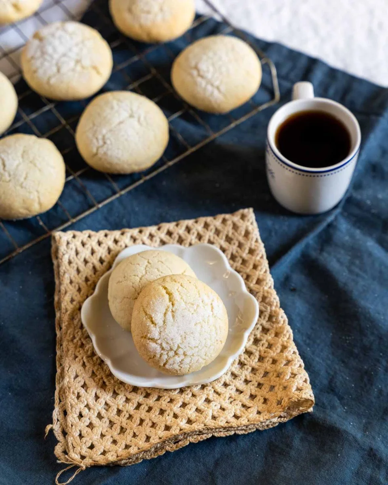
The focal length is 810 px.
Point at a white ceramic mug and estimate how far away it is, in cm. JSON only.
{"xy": [307, 179], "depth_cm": 57.9}
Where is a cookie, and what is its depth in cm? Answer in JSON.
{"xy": [178, 324], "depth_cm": 51.9}
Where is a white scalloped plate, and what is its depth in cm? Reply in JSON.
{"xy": [123, 340], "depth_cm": 55.8}
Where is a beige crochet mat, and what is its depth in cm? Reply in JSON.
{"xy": [181, 410], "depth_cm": 53.2}
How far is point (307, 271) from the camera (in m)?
0.609
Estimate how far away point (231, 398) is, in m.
0.540
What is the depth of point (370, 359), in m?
0.571
